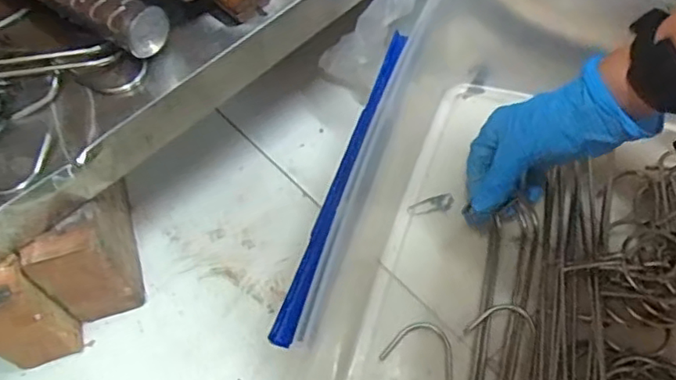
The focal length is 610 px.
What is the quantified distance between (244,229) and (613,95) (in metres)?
0.307

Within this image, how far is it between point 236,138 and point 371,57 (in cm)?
14.8

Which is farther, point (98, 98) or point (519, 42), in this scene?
point (519, 42)

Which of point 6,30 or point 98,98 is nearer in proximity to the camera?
point 98,98

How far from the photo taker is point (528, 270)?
1.616 ft

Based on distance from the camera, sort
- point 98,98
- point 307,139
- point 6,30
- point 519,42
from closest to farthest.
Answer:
1. point 98,98
2. point 6,30
3. point 307,139
4. point 519,42

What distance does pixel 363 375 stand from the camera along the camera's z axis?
45.8cm

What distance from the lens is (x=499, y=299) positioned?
1.588 ft

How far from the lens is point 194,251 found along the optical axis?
51.7cm

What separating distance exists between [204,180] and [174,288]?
0.347ft

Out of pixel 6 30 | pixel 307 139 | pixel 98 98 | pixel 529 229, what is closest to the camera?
pixel 98 98

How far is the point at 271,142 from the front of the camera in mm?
569

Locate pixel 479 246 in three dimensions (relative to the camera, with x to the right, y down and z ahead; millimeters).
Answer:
(118, 48, 511)

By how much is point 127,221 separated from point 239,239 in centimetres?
9.2

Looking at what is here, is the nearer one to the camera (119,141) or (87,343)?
(119,141)

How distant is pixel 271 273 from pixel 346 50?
0.205 m

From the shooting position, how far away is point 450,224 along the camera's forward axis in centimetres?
52.4

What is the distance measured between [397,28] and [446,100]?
12.8 centimetres

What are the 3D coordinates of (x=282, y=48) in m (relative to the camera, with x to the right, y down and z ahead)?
(-0.041, -0.107, 0.458)

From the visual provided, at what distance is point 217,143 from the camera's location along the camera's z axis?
564 mm

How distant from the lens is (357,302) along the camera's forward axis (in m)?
0.489

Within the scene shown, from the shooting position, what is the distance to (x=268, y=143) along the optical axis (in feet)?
1.860

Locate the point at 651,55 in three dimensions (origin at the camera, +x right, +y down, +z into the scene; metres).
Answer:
(0.198, -0.085, 0.384)
